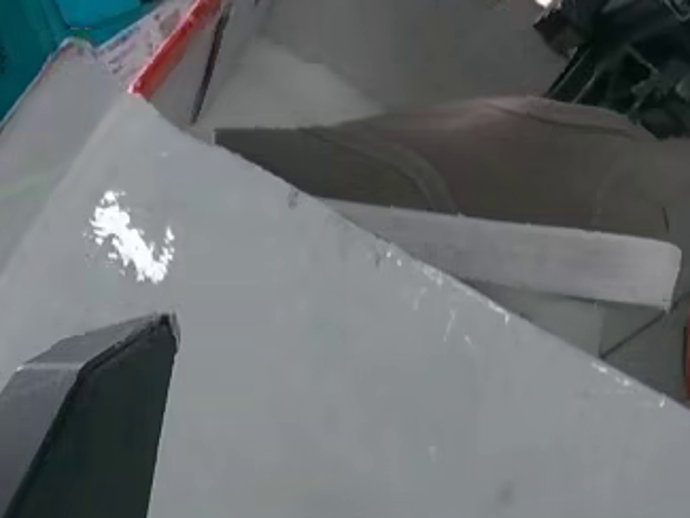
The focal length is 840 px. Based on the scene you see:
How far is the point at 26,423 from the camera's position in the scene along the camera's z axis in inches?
2.82

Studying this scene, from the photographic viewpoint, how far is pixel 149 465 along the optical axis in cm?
9.1

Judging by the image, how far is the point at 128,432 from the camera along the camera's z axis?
0.086 metres

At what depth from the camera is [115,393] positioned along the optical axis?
8.3 centimetres

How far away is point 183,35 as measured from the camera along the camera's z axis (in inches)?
8.75

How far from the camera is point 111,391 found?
0.082 metres
